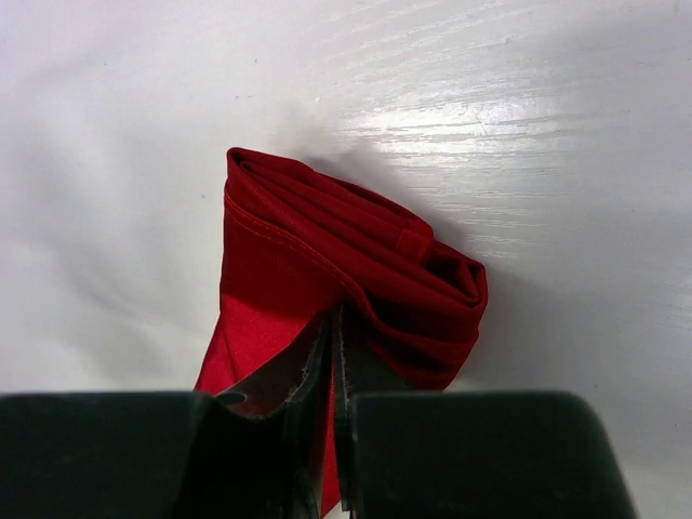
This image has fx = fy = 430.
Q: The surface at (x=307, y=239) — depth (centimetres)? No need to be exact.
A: Depth: 13 centimetres.
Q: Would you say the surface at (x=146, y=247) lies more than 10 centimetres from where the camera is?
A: Yes
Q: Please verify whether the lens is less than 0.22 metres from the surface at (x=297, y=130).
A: Yes
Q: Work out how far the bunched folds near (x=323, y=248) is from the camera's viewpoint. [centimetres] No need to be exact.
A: Depth: 13 centimetres.
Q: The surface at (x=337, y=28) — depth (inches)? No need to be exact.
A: Somewhere near 5 inches.
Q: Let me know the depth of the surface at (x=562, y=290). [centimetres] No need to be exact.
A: Maybe 11 centimetres.
